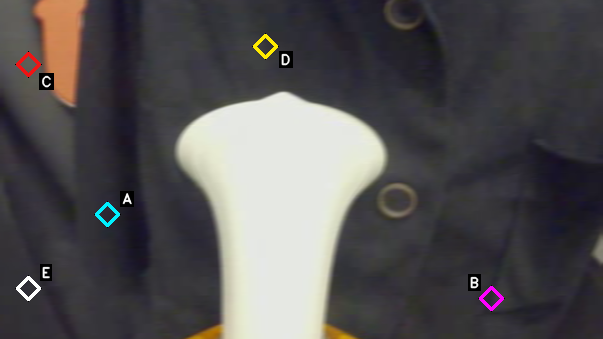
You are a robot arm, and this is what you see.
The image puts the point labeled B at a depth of 0.24 m.
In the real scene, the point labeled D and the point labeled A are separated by 0.18 m, point to point.
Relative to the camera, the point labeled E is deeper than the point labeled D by 0.53 m.
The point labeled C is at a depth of 0.61 m.
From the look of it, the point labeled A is 0.26 m from the camera.
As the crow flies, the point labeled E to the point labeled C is 0.64 m.
